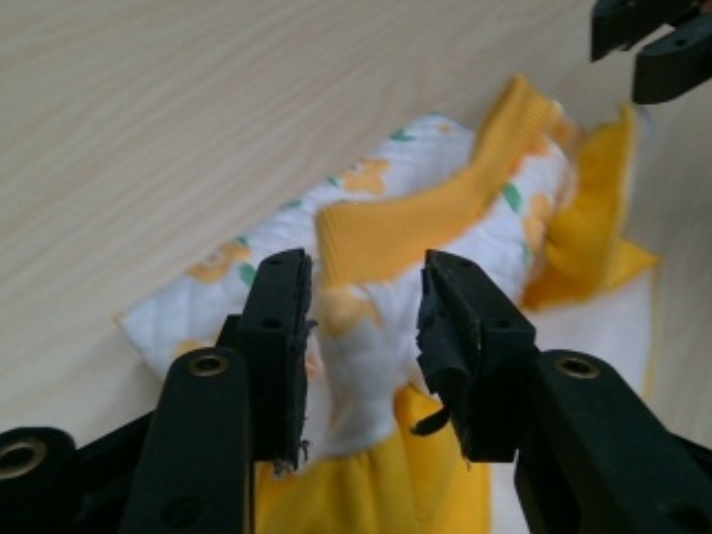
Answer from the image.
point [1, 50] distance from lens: 9.9 inches
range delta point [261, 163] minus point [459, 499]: 3.2 inches
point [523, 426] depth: 2.9 inches
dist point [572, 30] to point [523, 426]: 16.9 inches
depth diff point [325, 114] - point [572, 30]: -5.1 inches
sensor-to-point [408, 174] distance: 8.8 inches
